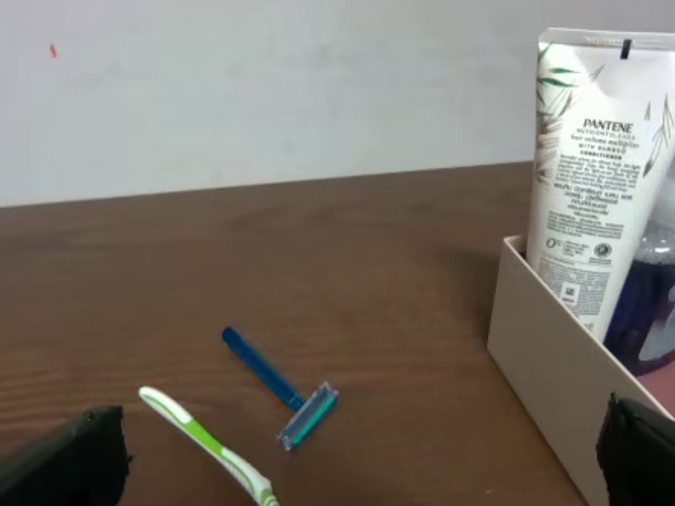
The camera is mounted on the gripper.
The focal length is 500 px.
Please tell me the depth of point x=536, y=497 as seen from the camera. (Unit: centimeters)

25.7 centimeters

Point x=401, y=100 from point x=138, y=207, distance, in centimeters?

32.7 centimeters

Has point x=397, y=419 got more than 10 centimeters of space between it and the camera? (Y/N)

Y

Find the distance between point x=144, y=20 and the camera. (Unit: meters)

0.503 meters

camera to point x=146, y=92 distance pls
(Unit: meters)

0.539 meters

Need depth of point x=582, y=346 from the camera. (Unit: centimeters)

22.7 centimeters

